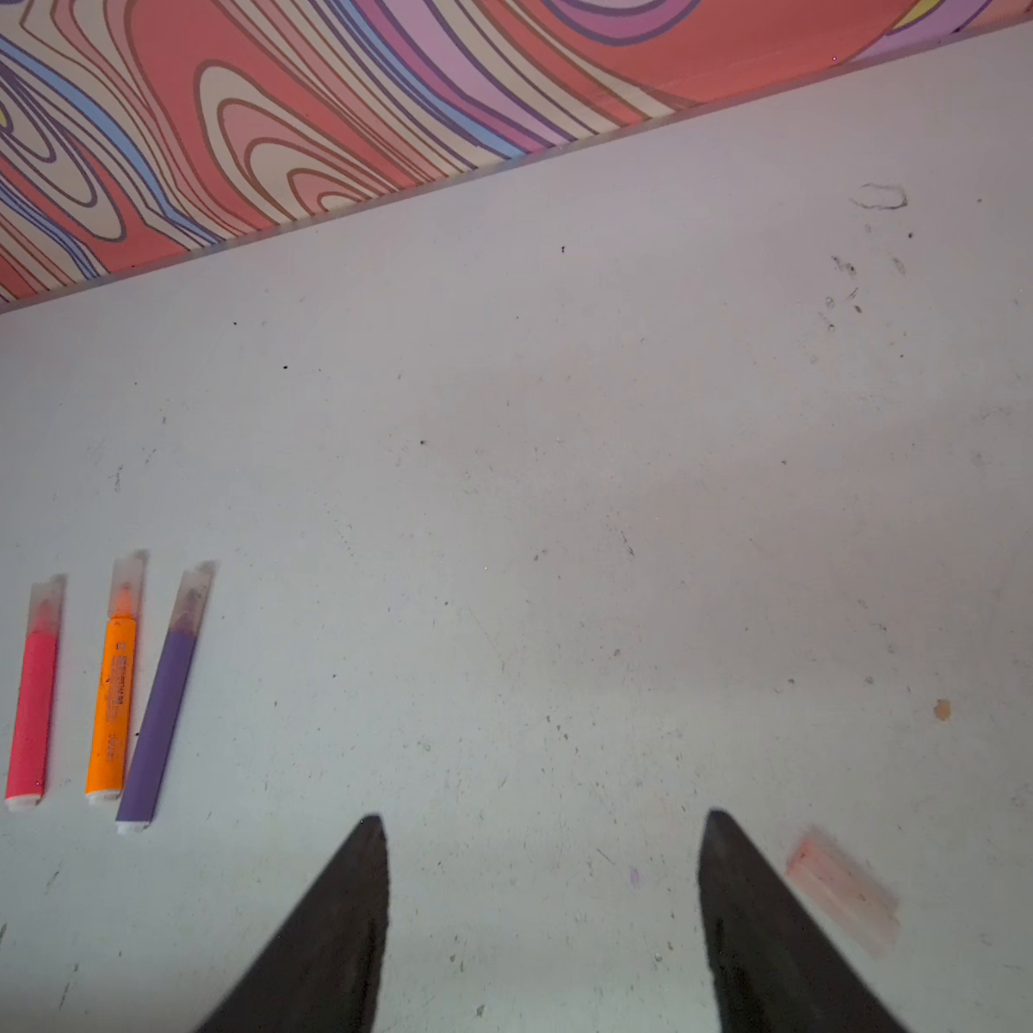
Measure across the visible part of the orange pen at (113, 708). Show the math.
Actual size ≈ 14.0 cm
Edges: (102, 802), (132, 555)
Size in pixels = √((132 − 102)² + (802 − 555)²) = 249 px
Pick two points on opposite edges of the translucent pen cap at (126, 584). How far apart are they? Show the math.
Actual size ≈ 3.9 cm
Edges: (122, 617), (130, 554)
Size in pixels = √((130 − 122)² + (617 − 554)²) = 64 px
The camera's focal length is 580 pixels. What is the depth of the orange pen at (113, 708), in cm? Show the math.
Distance from the camera = focal length × actual size / size in pixels = 580 × 14.0 / 249 = 32.6 cm
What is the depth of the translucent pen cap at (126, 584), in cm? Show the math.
Distance from the camera = focal length × actual size / size in pixels = 580 × 3.9 / 64 = 35.3 cm
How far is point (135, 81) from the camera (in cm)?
42.9
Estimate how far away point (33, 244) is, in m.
0.545
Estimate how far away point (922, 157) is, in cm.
34.1
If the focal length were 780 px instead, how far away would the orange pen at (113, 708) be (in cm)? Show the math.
Distance from the camera = focal length × actual size / size in pixels = 780 × 14.0 / 249 = 43.9 cm
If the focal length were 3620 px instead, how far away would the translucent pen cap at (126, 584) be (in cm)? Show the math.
Distance from the camera = focal length × actual size / size in pixels = 3620 × 3.9 / 64 = 220.6 cm
